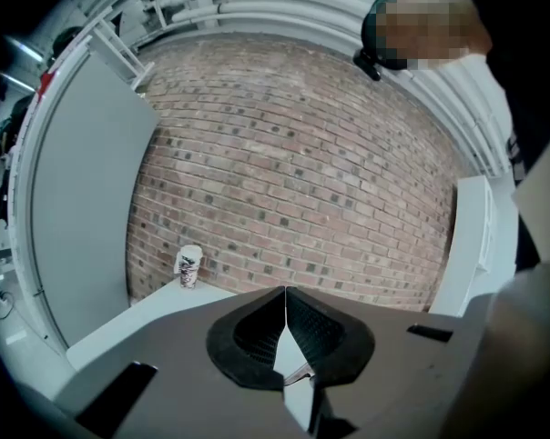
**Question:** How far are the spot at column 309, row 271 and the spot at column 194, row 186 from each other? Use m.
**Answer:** 0.67 meters

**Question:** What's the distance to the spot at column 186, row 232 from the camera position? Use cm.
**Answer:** 59 centimeters

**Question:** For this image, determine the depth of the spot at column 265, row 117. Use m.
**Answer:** 0.58 meters

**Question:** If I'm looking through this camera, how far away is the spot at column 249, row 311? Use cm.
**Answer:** 7 centimeters

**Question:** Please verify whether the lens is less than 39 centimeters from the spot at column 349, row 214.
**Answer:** No

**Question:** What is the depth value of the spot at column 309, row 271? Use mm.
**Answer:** 606 millimeters

